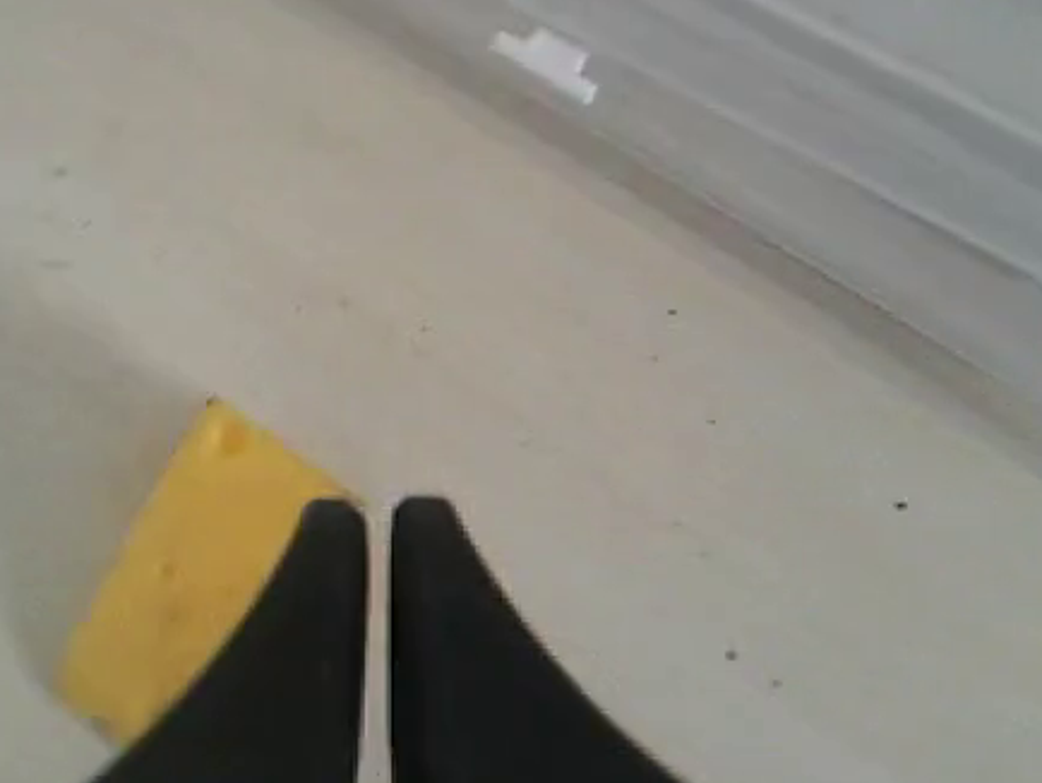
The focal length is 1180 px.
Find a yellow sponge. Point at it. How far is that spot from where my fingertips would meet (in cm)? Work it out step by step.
Where the fingertips would meet: at (389, 579), depth ≈ 12.0 cm
Yellow sponge: at (214, 529), depth ≈ 23.2 cm
Forward = object depth − fingertip depth = 23.2 − 12.0 = 11.2 cm
Right of the fingertips ≈ -3.5 cm
Down from the fingertips ≈ 2.0 cm
Total distance = √(forward² + right² + down²) = √(11.2² + (-3.5)² + 2.0²) = 11.9 cm
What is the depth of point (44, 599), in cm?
25.3
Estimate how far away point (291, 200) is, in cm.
31.8
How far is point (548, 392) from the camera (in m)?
0.297
